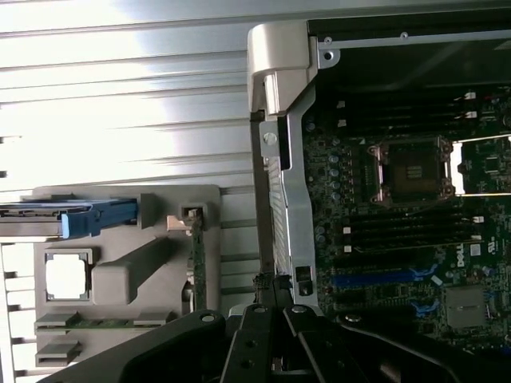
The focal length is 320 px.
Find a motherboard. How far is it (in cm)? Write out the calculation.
Pixel: (409, 167)
Opposite edges: (406, 92), (406, 321)
Size in the image = 321 − 92 = 229 px
Physical size ≈ 26.0 cm
Distance = focal length × physical size ÷ size in the image = 320 × 26.0 ÷ 229 = 36.3 cm
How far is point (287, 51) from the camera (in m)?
0.20
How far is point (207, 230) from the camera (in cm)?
36.7
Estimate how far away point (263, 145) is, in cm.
21.7
